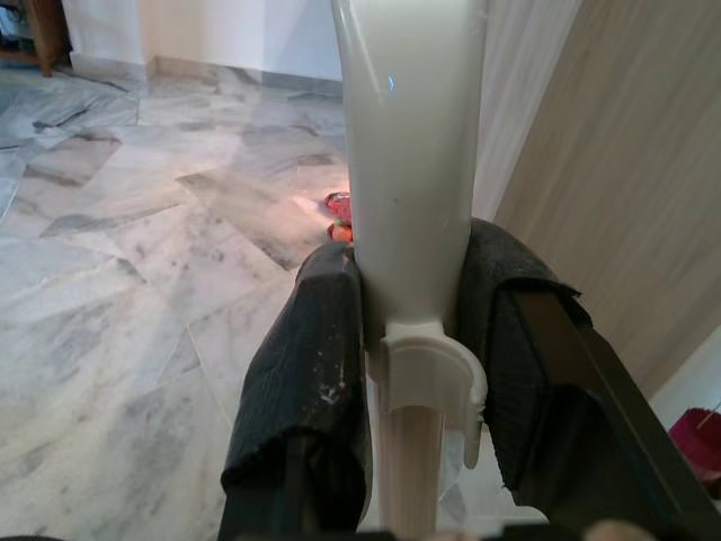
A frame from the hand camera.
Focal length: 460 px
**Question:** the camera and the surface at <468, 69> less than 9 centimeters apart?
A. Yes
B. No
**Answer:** A

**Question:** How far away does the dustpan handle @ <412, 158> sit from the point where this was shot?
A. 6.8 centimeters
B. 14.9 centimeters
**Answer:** A

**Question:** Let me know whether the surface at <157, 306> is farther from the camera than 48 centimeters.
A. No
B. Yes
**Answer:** B

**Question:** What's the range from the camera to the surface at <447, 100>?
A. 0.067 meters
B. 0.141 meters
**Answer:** A

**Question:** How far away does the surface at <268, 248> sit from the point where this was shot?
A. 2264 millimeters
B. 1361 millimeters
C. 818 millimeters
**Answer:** B

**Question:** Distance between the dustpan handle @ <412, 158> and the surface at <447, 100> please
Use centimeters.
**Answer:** 1.0 centimeters

